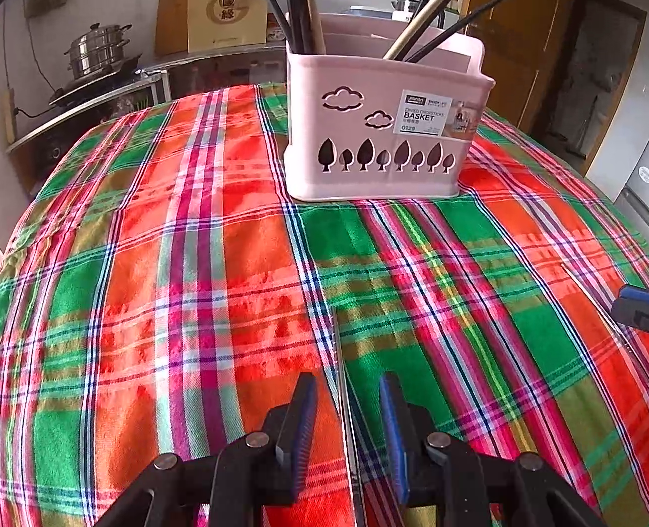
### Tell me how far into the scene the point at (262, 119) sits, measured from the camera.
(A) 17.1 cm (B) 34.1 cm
B

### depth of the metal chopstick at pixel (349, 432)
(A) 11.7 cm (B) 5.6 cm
A

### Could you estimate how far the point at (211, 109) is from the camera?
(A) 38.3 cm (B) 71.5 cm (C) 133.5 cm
A

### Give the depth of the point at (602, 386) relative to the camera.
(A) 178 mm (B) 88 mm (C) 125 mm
C

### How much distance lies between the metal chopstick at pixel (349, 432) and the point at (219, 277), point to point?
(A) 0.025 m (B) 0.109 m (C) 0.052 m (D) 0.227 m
B

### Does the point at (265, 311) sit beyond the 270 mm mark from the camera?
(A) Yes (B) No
B

